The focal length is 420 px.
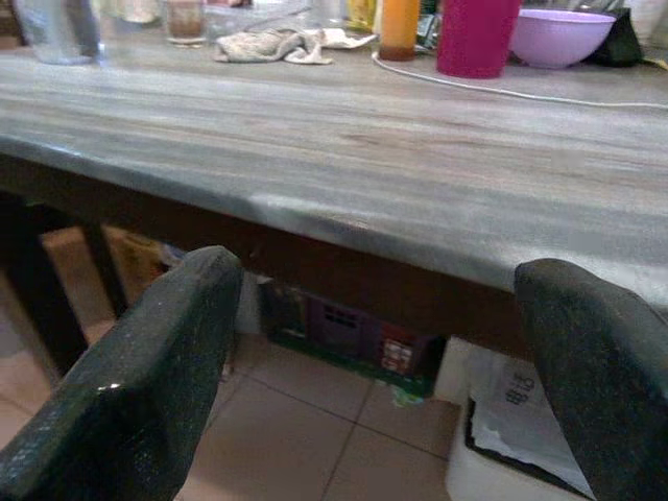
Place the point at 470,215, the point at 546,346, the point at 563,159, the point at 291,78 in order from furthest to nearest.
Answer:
the point at 291,78 > the point at 563,159 > the point at 470,215 > the point at 546,346

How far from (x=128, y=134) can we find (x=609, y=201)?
13.75 inches

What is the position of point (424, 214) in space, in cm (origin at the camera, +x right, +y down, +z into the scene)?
(5.3, -1.7, 25.1)

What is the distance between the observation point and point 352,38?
0.695 metres

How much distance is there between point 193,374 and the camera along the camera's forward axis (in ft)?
0.236

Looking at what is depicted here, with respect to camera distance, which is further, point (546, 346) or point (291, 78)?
point (291, 78)

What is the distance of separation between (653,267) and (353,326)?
764 mm

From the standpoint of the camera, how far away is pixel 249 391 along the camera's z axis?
0.963 m

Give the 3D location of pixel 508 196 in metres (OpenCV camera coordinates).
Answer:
(0.112, -0.029, 0.273)

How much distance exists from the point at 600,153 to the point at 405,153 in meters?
0.162

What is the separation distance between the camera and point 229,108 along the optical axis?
397 millimetres

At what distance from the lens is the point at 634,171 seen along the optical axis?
0.316 meters

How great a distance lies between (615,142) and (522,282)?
348mm

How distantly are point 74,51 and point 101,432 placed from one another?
2.033ft

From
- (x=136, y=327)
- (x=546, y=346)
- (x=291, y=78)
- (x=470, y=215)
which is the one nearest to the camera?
(x=136, y=327)

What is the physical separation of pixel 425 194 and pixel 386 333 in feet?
2.288

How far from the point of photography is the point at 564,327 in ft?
0.269

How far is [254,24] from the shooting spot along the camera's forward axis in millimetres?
670

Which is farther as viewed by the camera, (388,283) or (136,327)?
(388,283)

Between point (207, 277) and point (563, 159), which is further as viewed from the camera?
point (563, 159)

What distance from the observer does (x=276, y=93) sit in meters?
0.450

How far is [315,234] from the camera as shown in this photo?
24.5 cm

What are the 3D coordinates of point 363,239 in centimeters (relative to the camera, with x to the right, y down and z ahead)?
(1.6, -0.2, 23.6)
